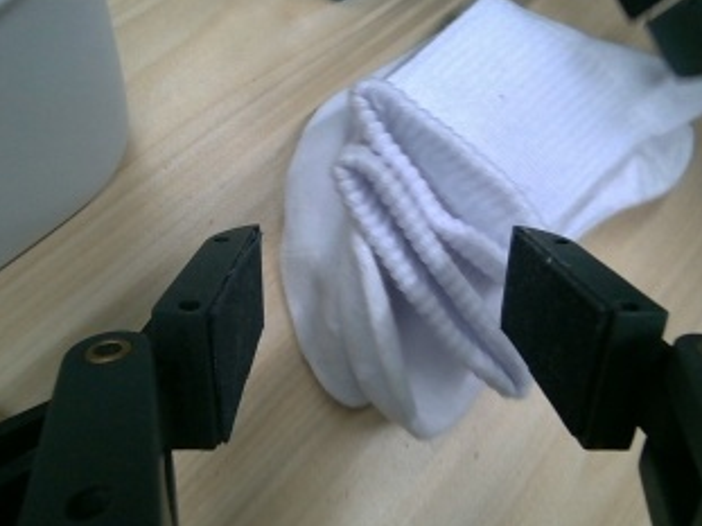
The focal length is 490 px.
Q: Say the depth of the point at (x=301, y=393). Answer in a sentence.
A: From where the picture was taken, the point at (x=301, y=393) is about 13.7 cm away.
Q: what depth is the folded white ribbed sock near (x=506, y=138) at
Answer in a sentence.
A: In this image, the depth of the folded white ribbed sock near (x=506, y=138) is roughly 12.7 cm.
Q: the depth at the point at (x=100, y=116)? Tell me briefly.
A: The point at (x=100, y=116) sits 11.6 cm from the camera.
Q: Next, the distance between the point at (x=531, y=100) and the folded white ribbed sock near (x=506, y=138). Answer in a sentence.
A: A straight line from the point at (x=531, y=100) to the folded white ribbed sock near (x=506, y=138) would be 1.8 cm long.
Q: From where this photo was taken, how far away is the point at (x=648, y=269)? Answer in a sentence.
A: The z-distance from the camera to the point at (x=648, y=269) is 17.8 cm.
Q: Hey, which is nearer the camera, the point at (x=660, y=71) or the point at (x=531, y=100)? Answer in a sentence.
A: In the depth comparison of the point at (x=660, y=71) and the point at (x=531, y=100), the closer one is the point at (x=531, y=100).
